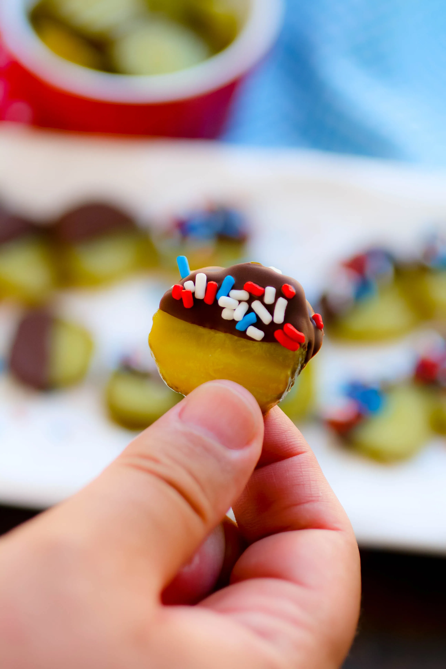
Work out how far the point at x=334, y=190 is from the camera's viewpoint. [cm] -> 39.9
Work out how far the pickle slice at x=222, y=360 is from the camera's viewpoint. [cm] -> 20.8
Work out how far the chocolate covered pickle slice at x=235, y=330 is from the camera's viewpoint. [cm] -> 20.6
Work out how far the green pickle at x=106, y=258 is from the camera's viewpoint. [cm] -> 37.5
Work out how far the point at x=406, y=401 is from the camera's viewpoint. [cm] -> 34.0
